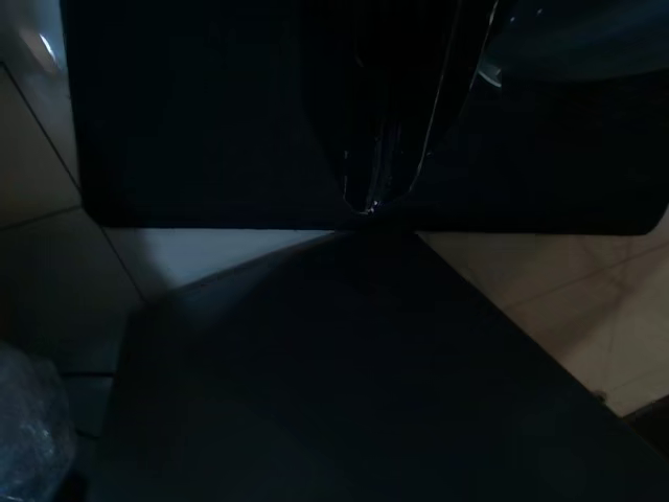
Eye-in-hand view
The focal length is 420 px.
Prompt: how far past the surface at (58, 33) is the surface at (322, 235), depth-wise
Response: 264 millimeters

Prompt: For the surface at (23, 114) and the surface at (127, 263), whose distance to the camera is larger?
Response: The surface at (127, 263)

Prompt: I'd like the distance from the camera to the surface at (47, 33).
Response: 530 millimeters

